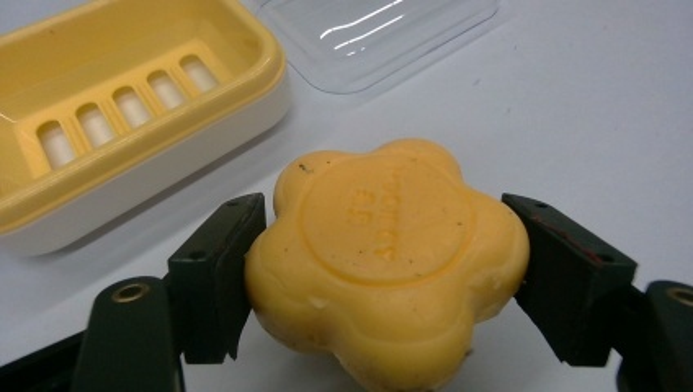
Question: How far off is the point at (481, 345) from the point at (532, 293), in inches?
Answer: 1.9 inches

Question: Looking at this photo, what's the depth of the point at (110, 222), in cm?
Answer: 14.5 centimetres

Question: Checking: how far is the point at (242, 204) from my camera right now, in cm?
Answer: 8.7 centimetres

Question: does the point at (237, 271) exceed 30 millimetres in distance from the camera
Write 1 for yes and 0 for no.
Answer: 1

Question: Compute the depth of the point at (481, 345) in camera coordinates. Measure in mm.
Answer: 119 millimetres

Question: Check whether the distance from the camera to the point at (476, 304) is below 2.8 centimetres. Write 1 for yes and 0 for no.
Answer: 0

